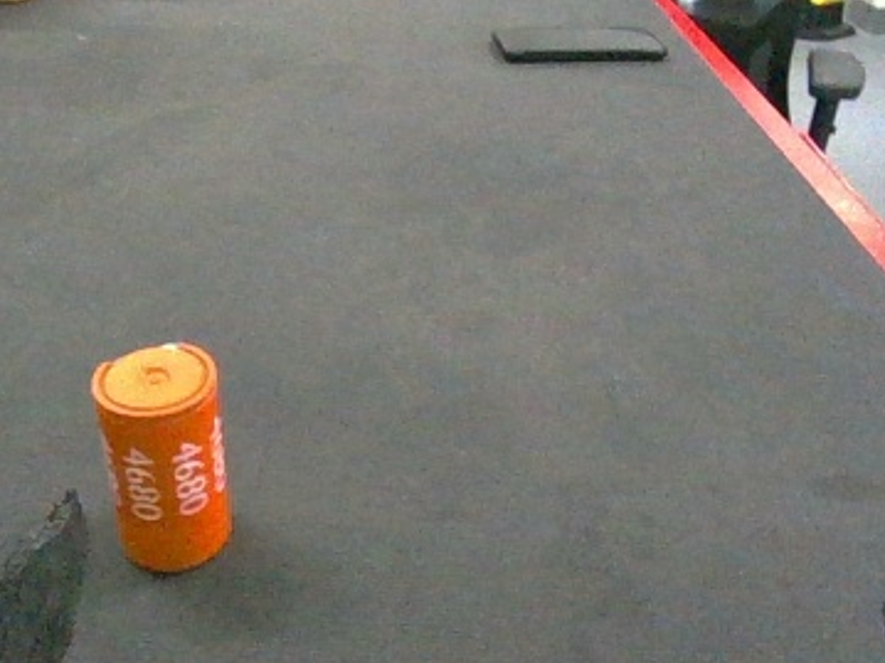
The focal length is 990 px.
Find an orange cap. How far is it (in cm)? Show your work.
Pixel: (161, 457)
Opposite edges: (151, 345), (174, 573)
Apparent span = sqrt((174 - 151)**2 + (573 - 345)**2) = 229 px
Physical span ~ 8.8 cm
Distance = focal length * physical span / apparent span = 990 * 8.8 / 229 = 38.0 cm
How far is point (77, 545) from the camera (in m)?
0.103
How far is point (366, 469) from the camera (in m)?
0.439
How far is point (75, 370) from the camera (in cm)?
50.3
